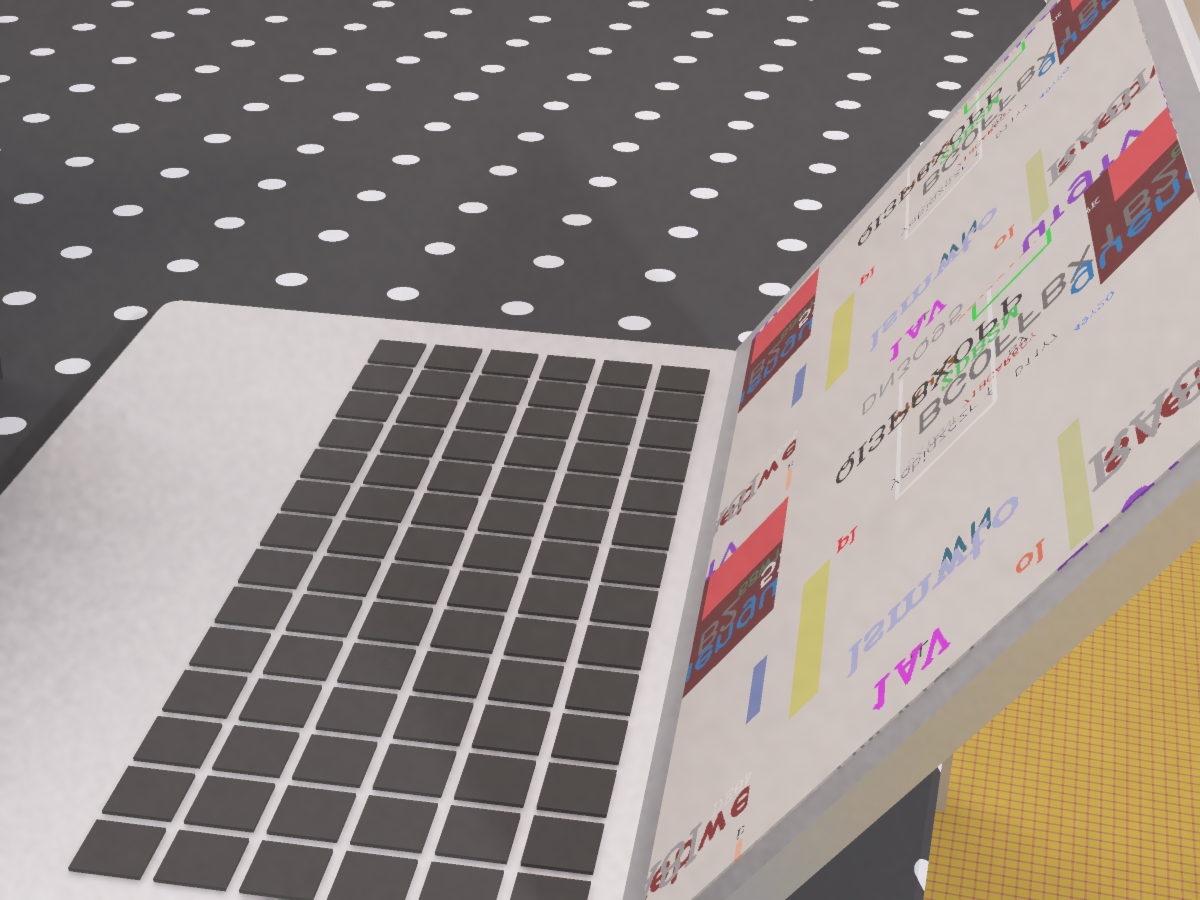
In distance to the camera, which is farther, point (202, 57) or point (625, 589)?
point (202, 57)

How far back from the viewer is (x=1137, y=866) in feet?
4.601

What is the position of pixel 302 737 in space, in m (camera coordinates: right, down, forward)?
(-0.070, 0.068, 0.447)

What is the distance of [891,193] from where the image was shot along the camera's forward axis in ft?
1.911

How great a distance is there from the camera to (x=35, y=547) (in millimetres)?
517

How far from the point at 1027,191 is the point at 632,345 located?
196mm

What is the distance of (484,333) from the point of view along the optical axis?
0.640 metres

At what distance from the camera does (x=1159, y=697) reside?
158.6 cm

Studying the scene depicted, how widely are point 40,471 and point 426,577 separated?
0.423ft

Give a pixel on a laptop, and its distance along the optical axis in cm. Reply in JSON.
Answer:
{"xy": [618, 540], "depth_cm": 52.5}

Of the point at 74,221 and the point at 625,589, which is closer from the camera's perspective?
the point at 625,589

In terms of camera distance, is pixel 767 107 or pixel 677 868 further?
pixel 767 107

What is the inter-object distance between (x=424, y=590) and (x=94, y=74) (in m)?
0.497

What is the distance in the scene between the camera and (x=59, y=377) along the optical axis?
630 mm

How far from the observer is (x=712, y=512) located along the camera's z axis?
0.533m

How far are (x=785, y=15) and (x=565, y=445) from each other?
0.513 meters

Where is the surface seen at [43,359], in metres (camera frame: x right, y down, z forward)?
(-0.189, -0.031, 0.642)

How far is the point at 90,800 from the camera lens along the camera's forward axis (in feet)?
1.396
